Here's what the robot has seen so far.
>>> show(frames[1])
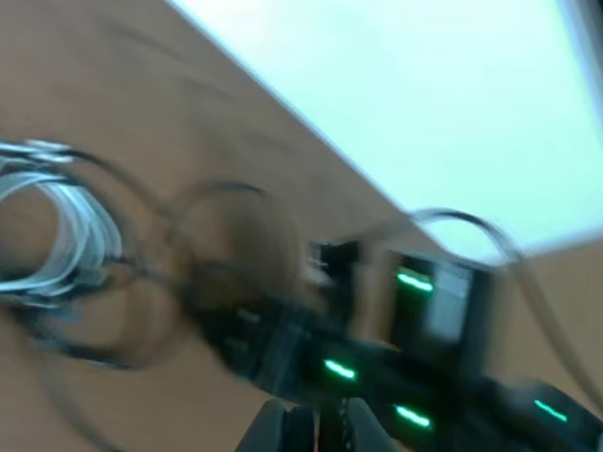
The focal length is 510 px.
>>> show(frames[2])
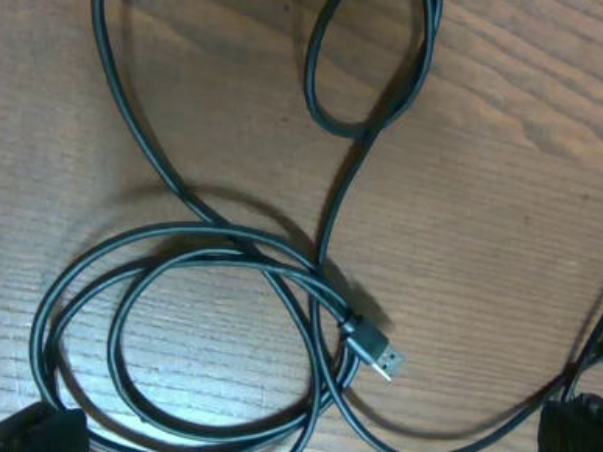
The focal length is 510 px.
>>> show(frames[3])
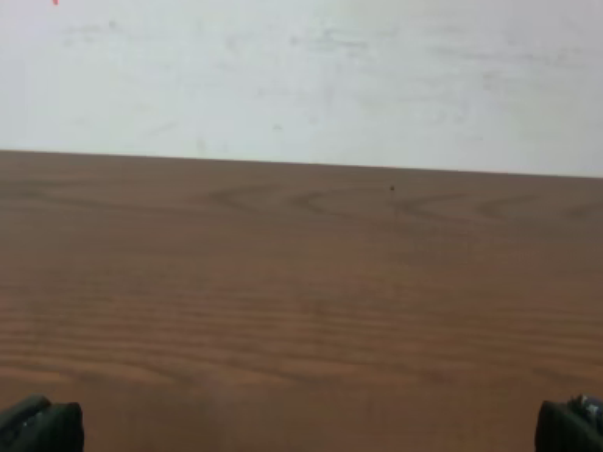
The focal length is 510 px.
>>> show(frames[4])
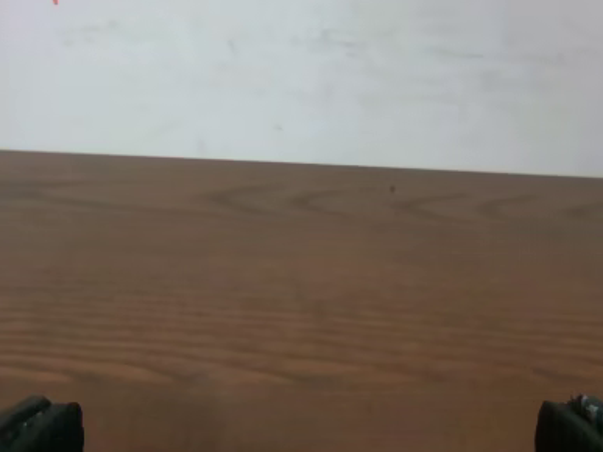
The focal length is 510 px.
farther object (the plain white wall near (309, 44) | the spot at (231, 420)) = plain white wall near (309, 44)
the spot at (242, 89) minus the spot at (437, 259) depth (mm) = 113
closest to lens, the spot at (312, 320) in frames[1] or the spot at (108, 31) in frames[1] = spot at (312, 320) in frames[1]
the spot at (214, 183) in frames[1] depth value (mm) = 553
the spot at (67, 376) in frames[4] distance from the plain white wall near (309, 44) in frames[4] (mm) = 402
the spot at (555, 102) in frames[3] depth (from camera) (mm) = 595
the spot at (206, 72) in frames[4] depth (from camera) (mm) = 554
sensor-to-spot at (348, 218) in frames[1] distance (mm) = 770
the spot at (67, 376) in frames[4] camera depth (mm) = 307
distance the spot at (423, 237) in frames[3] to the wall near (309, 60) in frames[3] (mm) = 230
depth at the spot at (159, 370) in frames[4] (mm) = 317
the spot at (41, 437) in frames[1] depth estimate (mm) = 336
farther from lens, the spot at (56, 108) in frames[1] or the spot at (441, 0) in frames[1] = spot at (441, 0) in frames[1]
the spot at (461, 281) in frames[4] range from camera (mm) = 425
